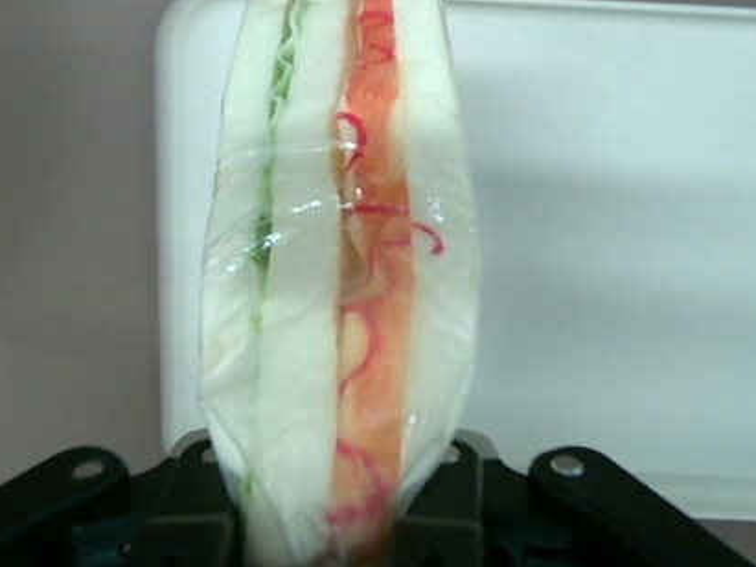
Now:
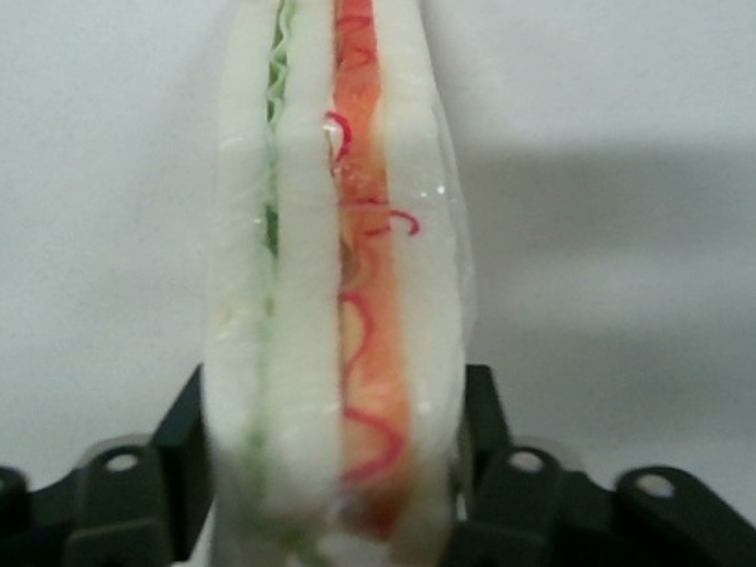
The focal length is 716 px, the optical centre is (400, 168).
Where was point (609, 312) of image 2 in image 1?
[692, 277]
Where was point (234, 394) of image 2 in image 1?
moved
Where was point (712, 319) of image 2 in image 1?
[749, 288]
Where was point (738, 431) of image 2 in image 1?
[754, 354]
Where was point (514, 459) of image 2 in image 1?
on the gripper
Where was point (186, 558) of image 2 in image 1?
on the gripper
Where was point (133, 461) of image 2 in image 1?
on the gripper
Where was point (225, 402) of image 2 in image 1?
moved
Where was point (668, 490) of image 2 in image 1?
on the gripper
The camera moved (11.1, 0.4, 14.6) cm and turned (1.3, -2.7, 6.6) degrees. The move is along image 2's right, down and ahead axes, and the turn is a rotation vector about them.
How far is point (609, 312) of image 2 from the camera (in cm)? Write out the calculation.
Match in image 1: (692, 277)
Lens distortion: small
Without the rotation = (692, 277) rotated by (-1.3, 2.7, -6.6) degrees = (745, 259)
Parallax in x = 745 - 609 = 136 px
Pixels from centre = 745 - 400 = 345 px
Depth = (focal length * move right - pixels from centre * move ahead) / parallax = (716 * 11.1 - 345 * 14.6) / 136 = (7947.6 - 5037) / 136 = 2910.6 / 136 = 21.4 cm
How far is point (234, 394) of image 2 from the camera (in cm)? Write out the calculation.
Match in image 1: it moved, so can't triangulate
Estimated depth ~ 12.3 cm
